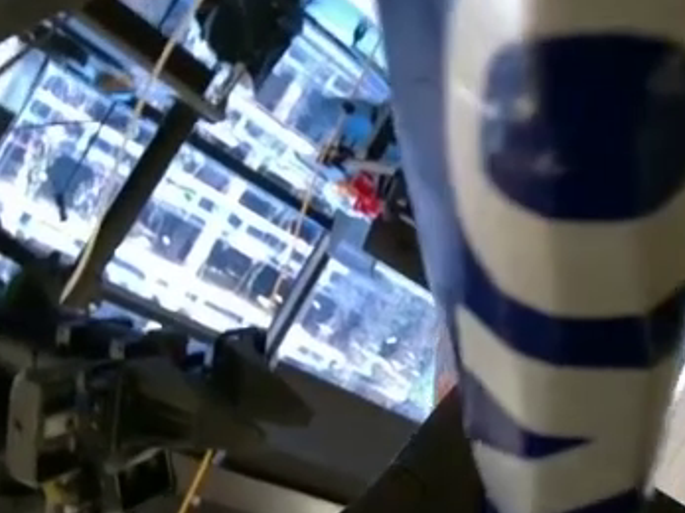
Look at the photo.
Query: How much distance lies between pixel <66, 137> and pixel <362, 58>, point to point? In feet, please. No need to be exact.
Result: Roughly 5 feet.
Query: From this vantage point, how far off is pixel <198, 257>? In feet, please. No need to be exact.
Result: Roughly 12 feet.
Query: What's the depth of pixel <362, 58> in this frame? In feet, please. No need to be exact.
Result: Roughly 11 feet.
